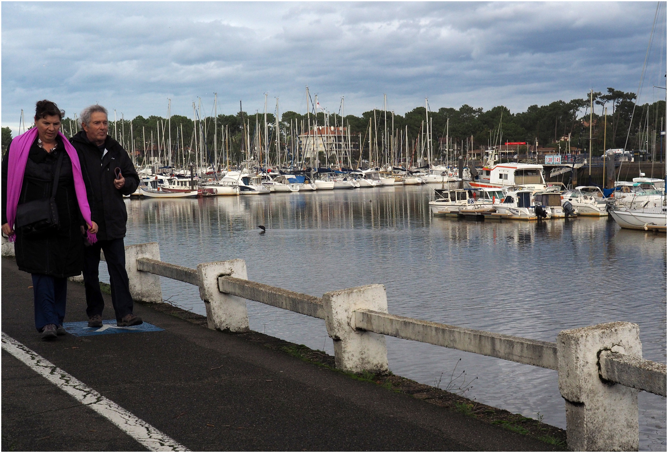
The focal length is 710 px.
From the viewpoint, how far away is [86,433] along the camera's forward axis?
4.55 m

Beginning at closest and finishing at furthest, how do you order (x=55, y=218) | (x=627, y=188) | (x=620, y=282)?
(x=55, y=218)
(x=620, y=282)
(x=627, y=188)

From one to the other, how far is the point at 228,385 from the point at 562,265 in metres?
21.8

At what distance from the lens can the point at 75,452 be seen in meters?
4.25

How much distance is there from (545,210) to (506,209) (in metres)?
2.29

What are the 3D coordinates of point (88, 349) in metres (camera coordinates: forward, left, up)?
(6.79, 2.35, -1.17)

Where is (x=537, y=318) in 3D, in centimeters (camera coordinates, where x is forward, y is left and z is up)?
(1625, -465, -209)

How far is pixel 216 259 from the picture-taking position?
27250 mm

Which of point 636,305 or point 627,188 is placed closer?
point 636,305

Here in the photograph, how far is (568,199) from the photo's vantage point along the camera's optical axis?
1806 inches

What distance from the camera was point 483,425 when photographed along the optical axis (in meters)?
4.99

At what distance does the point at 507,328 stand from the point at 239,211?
150 ft

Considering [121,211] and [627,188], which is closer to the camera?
[121,211]

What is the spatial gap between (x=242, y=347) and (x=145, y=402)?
6.43 feet

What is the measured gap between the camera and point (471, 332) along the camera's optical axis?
5.27 meters

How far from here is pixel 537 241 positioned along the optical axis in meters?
33.0

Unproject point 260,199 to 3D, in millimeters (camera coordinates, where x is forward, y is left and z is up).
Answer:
(76562, 7956, 2862)

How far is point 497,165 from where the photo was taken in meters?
52.5

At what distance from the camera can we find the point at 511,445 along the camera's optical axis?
181 inches

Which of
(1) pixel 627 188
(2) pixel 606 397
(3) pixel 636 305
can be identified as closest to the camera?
(2) pixel 606 397

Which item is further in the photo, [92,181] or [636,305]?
[636,305]

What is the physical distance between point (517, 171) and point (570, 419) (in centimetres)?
4788

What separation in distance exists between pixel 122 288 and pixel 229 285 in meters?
1.15
